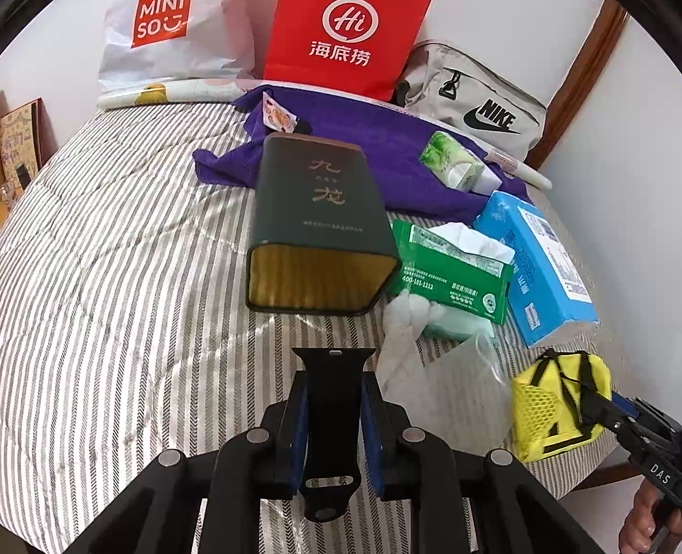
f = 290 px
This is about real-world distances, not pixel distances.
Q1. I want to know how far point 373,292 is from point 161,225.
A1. Roughly 16.8 cm.

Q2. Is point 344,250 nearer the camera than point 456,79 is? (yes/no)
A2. Yes.

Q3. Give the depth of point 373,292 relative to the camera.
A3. Roughly 17.3 cm.

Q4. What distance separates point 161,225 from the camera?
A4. Roughly 19.3 cm.

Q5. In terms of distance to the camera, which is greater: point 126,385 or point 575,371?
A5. Point 575,371.

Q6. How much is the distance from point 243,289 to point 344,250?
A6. Roughly 8.0 cm.

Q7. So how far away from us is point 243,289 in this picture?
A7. Roughly 18.1 cm.

